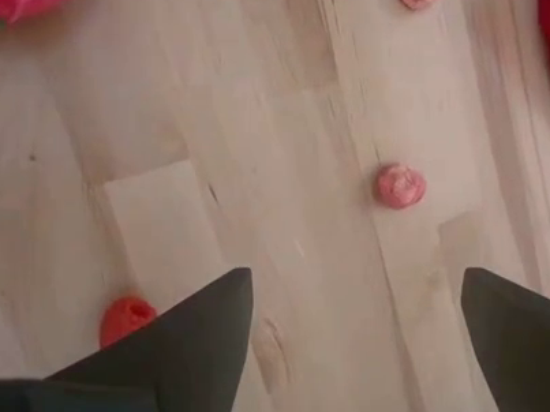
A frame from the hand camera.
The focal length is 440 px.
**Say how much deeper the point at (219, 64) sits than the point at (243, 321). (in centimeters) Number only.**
12.3

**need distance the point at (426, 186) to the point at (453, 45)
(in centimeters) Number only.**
9.6

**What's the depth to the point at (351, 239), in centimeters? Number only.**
25.6

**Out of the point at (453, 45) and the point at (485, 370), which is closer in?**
point at (485, 370)

